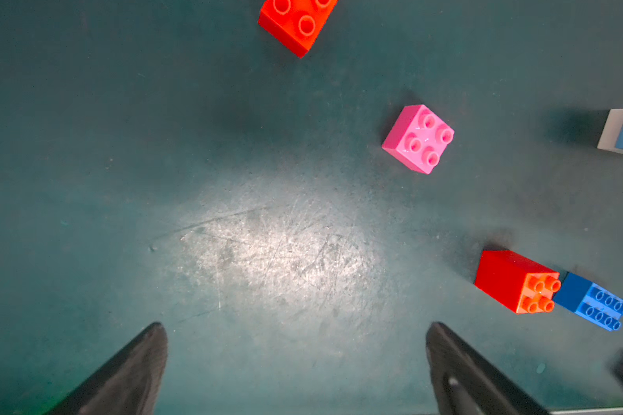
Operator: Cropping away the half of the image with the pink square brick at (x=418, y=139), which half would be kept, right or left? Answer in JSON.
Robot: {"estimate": "left"}
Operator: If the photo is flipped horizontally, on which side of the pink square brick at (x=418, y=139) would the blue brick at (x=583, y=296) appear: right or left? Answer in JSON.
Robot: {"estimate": "left"}
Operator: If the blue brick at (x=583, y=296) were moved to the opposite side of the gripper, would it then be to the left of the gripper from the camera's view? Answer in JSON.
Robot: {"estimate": "yes"}
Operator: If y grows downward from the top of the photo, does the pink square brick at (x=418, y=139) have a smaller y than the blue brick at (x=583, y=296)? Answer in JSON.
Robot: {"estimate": "yes"}
